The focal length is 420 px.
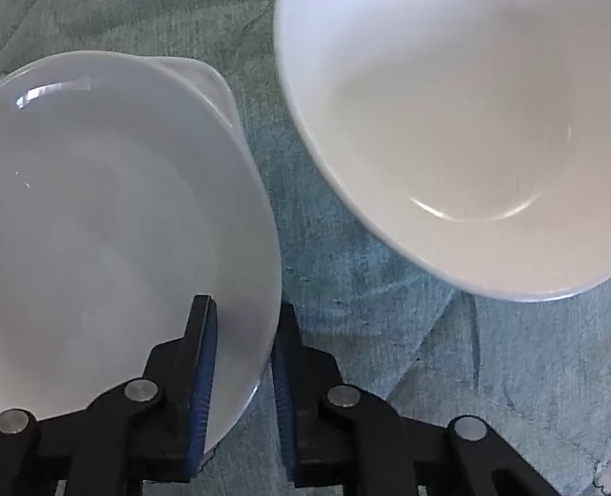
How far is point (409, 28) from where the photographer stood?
11.9 centimetres

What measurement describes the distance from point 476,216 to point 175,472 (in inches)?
4.29

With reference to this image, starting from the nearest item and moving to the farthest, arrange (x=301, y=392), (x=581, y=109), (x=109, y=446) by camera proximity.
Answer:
(x=109, y=446)
(x=301, y=392)
(x=581, y=109)

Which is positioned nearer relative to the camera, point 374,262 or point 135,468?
point 135,468

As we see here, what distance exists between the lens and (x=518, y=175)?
12.5cm

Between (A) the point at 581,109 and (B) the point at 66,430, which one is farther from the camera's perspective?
(A) the point at 581,109

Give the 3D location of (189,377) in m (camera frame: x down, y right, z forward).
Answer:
(0.028, -0.024, 0.084)

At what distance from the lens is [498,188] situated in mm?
125

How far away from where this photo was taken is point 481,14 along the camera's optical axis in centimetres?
12.1

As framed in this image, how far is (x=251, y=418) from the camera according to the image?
5.25 inches

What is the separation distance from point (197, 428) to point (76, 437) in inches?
0.93

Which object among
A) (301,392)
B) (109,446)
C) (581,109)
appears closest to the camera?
(109,446)

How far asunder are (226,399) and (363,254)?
63 millimetres

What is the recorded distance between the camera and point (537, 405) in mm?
130

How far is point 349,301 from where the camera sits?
134 mm

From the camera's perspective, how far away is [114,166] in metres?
0.13

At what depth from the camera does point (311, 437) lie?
0.07 meters

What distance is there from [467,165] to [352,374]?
7.7 centimetres

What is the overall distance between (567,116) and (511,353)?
0.08 meters

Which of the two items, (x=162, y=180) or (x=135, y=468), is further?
(x=162, y=180)

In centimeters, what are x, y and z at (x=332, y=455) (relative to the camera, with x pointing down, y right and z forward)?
(3.8, 0.6, 6.9)

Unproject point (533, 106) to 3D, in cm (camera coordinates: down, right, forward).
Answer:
(-4.6, 8.2, 12.5)

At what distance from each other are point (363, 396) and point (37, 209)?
0.13 metres
